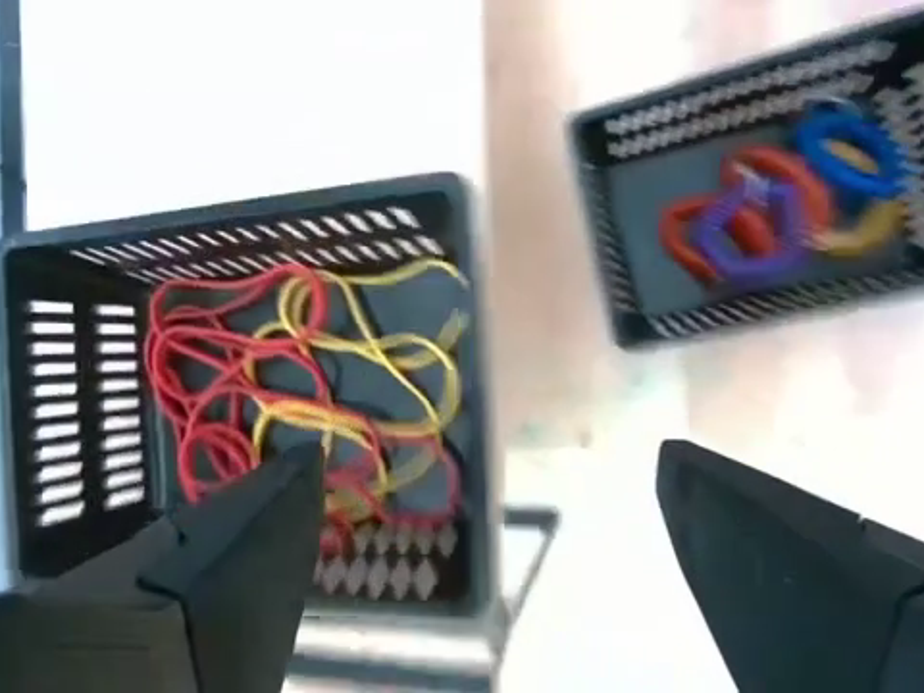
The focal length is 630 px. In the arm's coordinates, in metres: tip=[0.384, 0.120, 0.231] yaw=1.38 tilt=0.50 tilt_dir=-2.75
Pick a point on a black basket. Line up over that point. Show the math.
Black basket: pixel (651, 141)
Spot straight below the gripper: (580, 412)
Gap right in the picture ≈ 0.040 m
Gap up in the picture ≈ 0.144 m
Picture right, in the arm's axes = (cos(yaw), sin(yaw)) = (cos(1.38), sin(1.38)) = (0.190, 0.982)
Picture up, in the arm's axes = (-sin(yaw), cos(yaw)) = (-0.982, 0.190)
Move = gap right × picture right + gap up × picture up = 0.040 × (0.190, 0.982) + 0.144 × (-0.982, 0.190) = (-0.134, 0.067) m
Target = tip + move = (0.384, 0.120) + (-0.134, 0.067) = (0.250, 0.187) m
Distance to move = √((-0.134)² + 0.067²) = 0.150 m
Lined up to begin with (within 0.02 m)? 0.150 ≥ 0.02, so no
